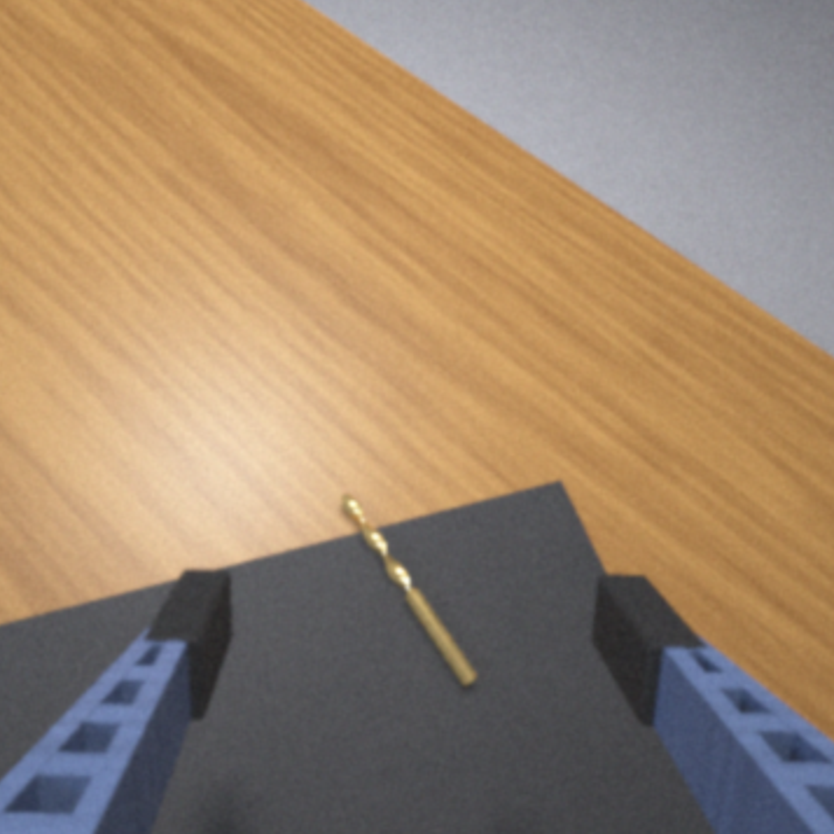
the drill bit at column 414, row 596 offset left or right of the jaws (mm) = 7 right
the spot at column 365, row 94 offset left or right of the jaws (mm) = 9 left
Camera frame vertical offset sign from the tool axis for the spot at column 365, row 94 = up
